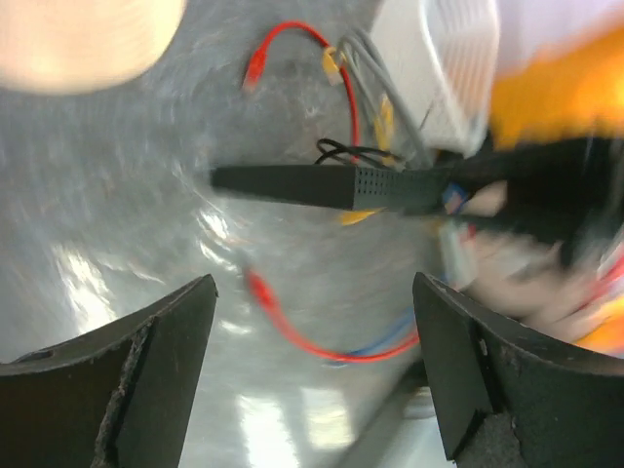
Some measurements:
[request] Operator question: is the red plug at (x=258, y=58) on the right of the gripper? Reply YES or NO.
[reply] NO
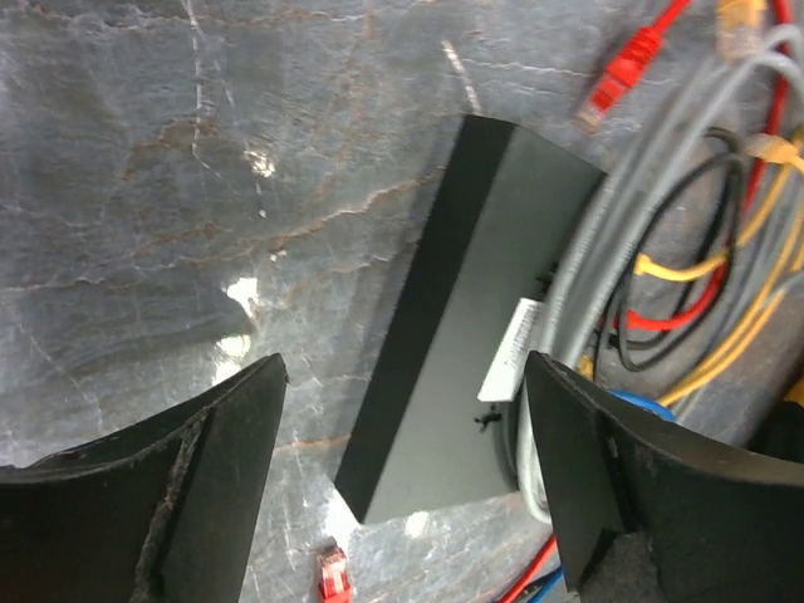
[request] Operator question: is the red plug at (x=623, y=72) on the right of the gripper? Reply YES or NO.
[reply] YES
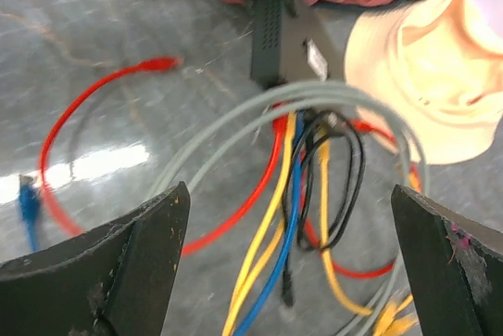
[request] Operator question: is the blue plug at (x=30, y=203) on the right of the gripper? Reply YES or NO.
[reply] NO
